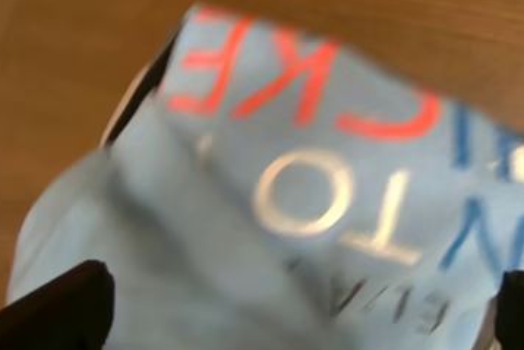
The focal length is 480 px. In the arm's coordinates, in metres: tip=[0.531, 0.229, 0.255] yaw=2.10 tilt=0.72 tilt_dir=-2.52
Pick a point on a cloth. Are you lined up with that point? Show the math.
Cloth: at (308, 207)
Where the gripper would land if lowered straight down: (326, 266)
Gap right in the picture ≈ -0.008 m
Gap up in the picture ≈ 0.026 m
Picture right, in the arm's axes = (cos(yaw), sin(yaw)) = (cos(2.10), sin(2.10)) = (-0.505, 0.863)
Picture up, in the arm's axes = (-sin(yaw), cos(yaw)) = (-0.863, -0.505)
Move = gap right × picture right + gap up × picture up = -0.008 × (-0.505, 0.863) + 0.026 × (-0.863, -0.505) = (-0.018, -0.020) m
Goal = tip + move = (0.531, 0.229) + (-0.018, -0.020) = (0.513, 0.209) m
Distance to move = √((-0.018)² + (-0.020)²) = 0.027 m
Lined up (within 0.02 m)? 0.027 ≥ 0.02, so no
